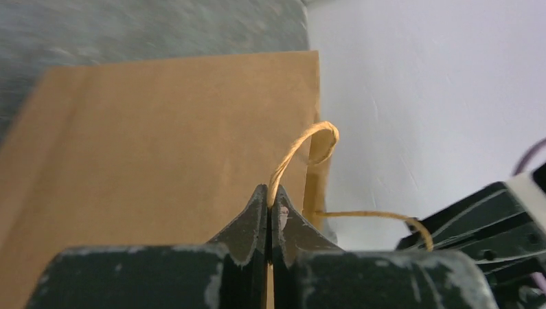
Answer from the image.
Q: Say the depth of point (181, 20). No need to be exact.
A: 53 centimeters
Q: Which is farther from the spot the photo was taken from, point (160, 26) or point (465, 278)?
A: Point (160, 26)
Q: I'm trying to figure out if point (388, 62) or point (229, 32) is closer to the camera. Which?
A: Point (229, 32)
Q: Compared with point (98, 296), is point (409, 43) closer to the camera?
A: No
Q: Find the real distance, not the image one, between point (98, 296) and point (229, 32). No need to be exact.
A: 65 centimeters
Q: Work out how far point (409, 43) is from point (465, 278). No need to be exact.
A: 84 centimeters
